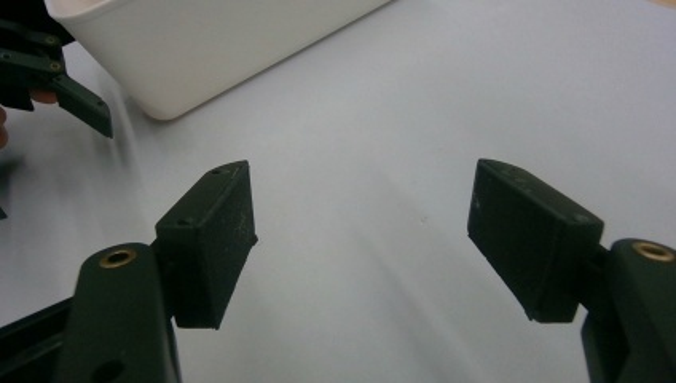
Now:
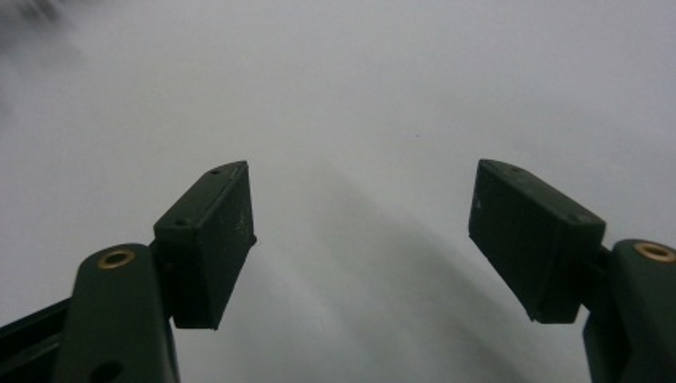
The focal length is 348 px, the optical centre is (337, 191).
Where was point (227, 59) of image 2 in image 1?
[305, 309]
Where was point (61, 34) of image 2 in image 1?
[131, 185]
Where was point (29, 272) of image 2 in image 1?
out of view
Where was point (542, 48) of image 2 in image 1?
out of view
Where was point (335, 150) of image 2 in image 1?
out of view
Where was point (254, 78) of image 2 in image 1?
[335, 360]
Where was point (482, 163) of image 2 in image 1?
on the gripper
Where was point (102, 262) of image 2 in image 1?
on the gripper
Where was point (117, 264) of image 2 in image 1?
on the gripper
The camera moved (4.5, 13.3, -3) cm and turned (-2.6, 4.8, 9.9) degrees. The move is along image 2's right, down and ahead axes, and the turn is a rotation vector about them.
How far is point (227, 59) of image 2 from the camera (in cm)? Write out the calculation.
Same point in image 1: (305, 309)
Lens distortion: small
With the camera's turn undone = (305, 309) rotated by (2.6, -4.8, -9.9) degrees = (296, 299)
Shift in y = 299 - 59 = 240 px
Pixels from centre = 299 - 191 = 108 px
Depth = (focal length × move down - pixels from centre × move ahead) / shift = (348 × 13.3 - 108 × (-3)) / 240 = (4628.4 - (-324)) / 240 = 4952.4 / 240 = 20.6 cm
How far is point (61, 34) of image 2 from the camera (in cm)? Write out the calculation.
Same point in image 1: (131, 185)
Lens distortion: small
With the camera's turn undone = (131, 185) rotated by (2.6, -4.8, -9.9) degrees = (91, 209)
Shift in y = 209 - 34 = 175 px
Pixels from centre = 209 - 191 = 18 px
Depth = (focal length × move down - pixels from centre × move ahead) / shift = (348 × 13.3 - 18 × (-3)) / 175 = (4628.4 - (-54)) / 175 = 4682.4 / 175 = 26.8 cm
